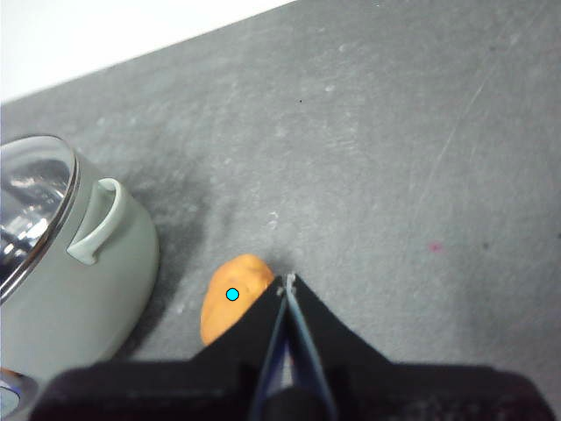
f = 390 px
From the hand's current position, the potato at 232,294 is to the left.
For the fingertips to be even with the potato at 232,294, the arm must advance 140 mm.
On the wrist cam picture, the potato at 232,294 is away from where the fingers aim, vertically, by 96 mm down.
